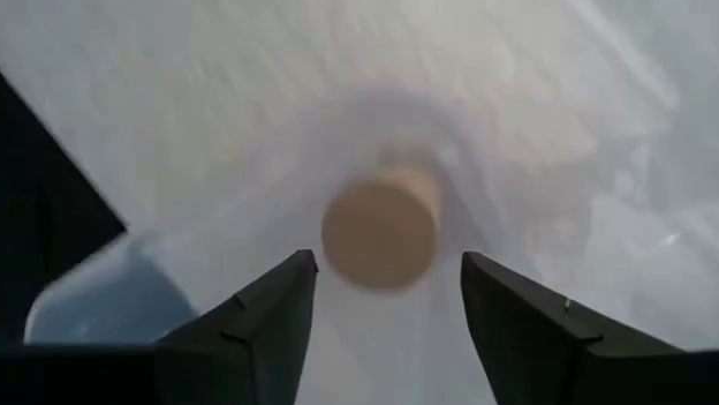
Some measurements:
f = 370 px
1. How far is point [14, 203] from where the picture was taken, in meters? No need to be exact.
0.21 meters
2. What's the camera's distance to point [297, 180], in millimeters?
169 millimeters
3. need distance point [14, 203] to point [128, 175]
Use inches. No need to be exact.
3 inches
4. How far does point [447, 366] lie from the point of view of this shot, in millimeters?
168 millimeters
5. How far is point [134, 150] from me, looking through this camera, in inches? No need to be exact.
7 inches
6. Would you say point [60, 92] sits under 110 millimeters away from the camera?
no
